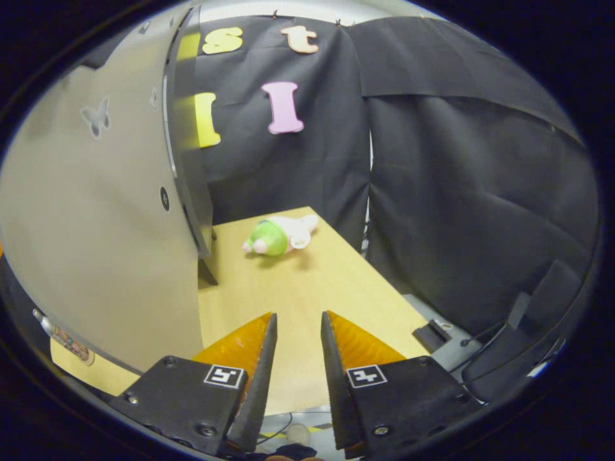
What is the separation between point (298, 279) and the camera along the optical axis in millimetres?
449

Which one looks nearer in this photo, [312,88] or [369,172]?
[312,88]

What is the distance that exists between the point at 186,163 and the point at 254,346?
41.4 cm

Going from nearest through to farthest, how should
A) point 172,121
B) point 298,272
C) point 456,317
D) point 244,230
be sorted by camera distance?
1. point 172,121
2. point 298,272
3. point 244,230
4. point 456,317

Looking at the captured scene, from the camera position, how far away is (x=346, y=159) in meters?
0.917

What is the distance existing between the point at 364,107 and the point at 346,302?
3.267 feet

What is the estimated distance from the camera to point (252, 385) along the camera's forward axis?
5.8 cm

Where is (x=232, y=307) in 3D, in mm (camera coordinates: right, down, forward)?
(-155, 182, 377)

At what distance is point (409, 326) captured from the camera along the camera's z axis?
31.0 centimetres

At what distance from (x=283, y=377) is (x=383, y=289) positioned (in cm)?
28.2

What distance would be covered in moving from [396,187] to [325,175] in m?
0.343

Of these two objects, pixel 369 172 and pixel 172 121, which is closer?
pixel 172 121

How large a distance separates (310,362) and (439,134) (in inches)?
37.07

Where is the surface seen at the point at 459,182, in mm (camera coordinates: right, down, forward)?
(617, -221, 635)

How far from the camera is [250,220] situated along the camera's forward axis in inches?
28.28

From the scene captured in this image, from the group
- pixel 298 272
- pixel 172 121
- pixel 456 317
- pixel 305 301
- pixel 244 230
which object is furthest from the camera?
pixel 456 317

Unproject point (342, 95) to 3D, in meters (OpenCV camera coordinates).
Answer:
(0.182, -0.746, 0.783)

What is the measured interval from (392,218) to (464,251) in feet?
1.362

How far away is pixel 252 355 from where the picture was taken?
0.083m

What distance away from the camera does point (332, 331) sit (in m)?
0.111

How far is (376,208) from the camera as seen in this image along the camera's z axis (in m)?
1.033

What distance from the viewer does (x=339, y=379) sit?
0.064 meters

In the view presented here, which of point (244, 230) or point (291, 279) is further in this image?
point (244, 230)
